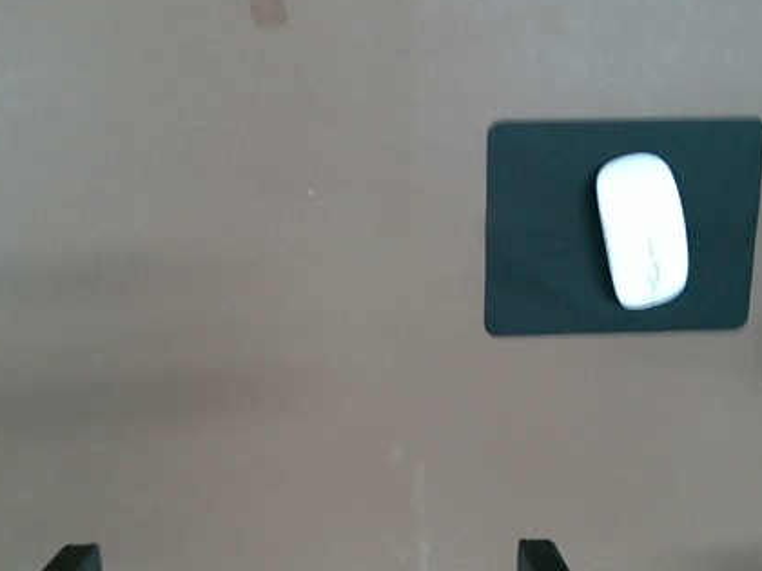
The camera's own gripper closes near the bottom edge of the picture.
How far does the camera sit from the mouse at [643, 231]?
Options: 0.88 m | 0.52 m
0.52 m
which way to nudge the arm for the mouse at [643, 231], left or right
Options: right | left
right
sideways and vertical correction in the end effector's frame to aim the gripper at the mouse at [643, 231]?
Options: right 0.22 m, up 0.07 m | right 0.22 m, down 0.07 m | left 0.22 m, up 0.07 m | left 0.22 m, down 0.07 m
right 0.22 m, up 0.07 m
